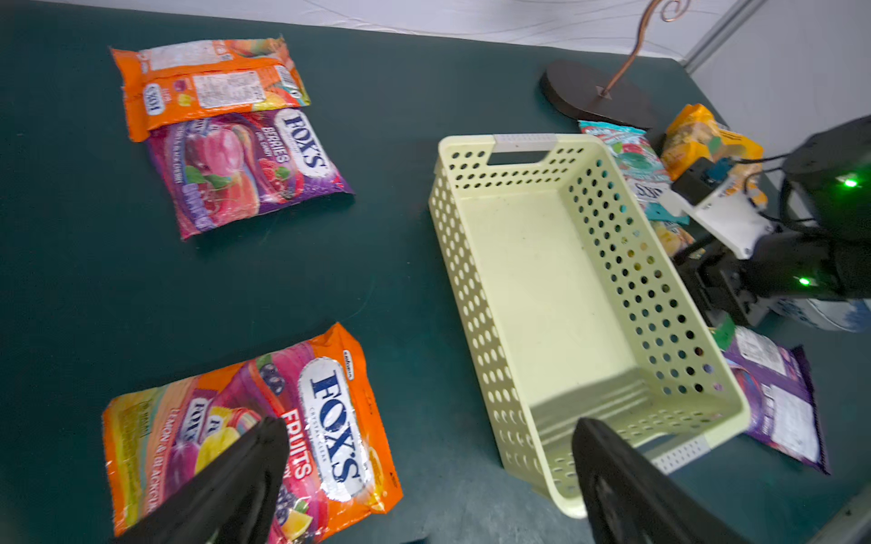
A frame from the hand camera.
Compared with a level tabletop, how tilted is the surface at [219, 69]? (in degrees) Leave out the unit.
8
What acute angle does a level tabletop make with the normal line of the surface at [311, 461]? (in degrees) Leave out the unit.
73
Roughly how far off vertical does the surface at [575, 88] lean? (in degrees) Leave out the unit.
89
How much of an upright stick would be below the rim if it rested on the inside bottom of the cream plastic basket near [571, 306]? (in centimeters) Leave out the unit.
7.8
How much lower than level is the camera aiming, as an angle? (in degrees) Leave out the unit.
63
